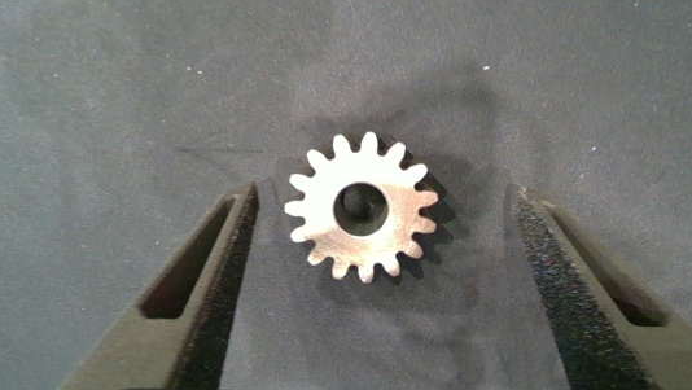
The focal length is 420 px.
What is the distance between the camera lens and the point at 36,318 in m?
0.153

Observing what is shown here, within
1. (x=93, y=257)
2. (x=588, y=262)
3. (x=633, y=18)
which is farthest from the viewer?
(x=93, y=257)

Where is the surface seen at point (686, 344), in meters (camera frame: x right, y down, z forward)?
(0.059, 0.026, 0.071)

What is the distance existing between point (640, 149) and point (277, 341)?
0.448 feet

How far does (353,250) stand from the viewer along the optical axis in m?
0.112

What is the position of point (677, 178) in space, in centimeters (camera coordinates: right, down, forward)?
(10.6, -0.5, 13.2)

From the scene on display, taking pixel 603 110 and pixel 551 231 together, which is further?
pixel 603 110

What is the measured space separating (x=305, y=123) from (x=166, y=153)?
0.155 ft

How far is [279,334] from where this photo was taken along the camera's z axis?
0.149 meters

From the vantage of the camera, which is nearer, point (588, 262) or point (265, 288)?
point (588, 262)

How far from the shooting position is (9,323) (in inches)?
6.06

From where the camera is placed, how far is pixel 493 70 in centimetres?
13.0

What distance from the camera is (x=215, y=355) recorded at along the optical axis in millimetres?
86

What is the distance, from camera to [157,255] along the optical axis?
14.6 centimetres

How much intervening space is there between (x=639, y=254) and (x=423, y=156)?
0.261ft

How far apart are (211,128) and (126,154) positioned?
0.101ft

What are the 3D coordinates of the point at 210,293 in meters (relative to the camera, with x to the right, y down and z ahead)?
(-0.026, 0.019, 0.082)

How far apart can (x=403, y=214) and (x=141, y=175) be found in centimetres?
9.0

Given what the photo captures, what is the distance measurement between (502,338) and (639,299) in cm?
7.0

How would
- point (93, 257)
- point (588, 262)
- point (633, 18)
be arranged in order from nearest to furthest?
point (588, 262)
point (633, 18)
point (93, 257)

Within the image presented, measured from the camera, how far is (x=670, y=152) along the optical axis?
13.1 centimetres

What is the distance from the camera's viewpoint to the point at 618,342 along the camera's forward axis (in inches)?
2.87
